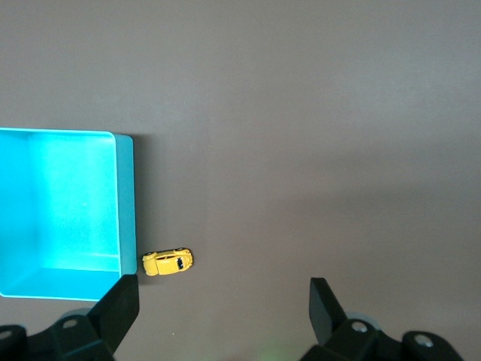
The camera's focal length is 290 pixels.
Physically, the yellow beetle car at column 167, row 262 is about 108 millimeters in length.
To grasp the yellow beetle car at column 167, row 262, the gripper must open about 48 millimeters.
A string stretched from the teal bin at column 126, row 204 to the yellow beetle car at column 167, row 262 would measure 149 millimeters.
